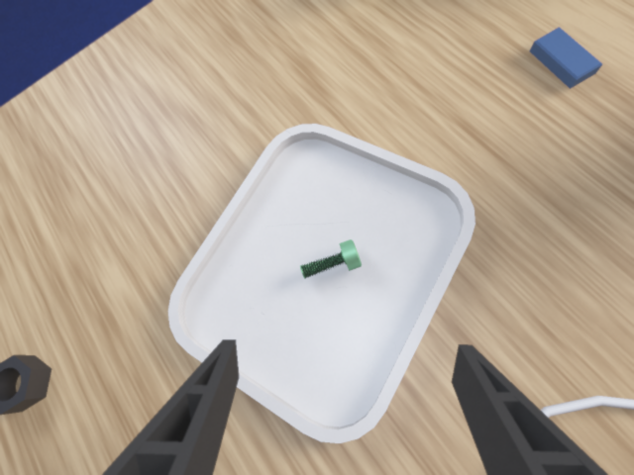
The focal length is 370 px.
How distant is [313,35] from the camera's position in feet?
0.836

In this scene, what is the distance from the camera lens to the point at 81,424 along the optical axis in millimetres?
196

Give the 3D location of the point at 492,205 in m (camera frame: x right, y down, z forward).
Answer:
(0.094, -0.017, 0.198)

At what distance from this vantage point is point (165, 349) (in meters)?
0.201

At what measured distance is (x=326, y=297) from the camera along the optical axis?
19.4cm

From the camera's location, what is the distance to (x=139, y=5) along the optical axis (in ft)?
4.844

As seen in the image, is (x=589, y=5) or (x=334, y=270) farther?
(x=589, y=5)

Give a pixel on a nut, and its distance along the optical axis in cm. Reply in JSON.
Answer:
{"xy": [30, 386], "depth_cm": 19.4}

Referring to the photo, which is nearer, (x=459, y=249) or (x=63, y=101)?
(x=459, y=249)

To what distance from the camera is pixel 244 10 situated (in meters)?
0.273

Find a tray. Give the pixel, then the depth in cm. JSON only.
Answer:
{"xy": [338, 316], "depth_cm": 19.0}

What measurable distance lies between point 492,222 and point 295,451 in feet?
0.498

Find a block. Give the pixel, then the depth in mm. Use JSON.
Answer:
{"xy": [565, 57], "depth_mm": 209}

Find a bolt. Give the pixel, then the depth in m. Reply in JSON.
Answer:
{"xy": [343, 257], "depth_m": 0.187}

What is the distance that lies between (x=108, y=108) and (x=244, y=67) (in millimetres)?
101

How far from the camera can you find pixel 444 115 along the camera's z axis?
22.0cm

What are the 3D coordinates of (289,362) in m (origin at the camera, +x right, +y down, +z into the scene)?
(-0.014, 0.063, 0.186)

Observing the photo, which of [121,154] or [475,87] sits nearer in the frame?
[475,87]

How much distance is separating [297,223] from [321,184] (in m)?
0.027

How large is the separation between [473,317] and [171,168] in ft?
0.648

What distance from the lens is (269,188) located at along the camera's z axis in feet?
0.719
